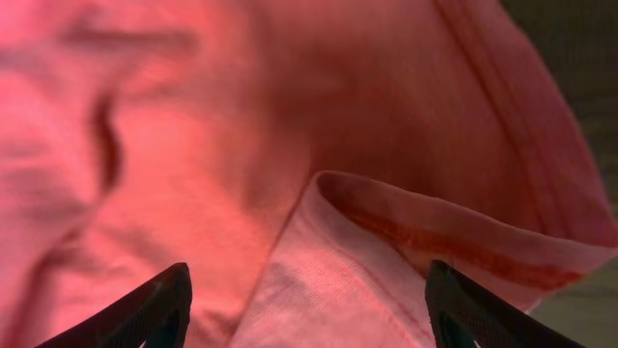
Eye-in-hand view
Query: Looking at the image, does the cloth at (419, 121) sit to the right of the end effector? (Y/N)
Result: Y
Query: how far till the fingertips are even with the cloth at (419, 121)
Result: 37 mm
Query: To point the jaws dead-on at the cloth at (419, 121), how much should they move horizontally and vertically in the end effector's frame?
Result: 40 mm to the right, 42 mm up
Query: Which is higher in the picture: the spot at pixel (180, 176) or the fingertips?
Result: the spot at pixel (180, 176)
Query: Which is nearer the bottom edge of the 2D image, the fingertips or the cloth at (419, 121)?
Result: the fingertips
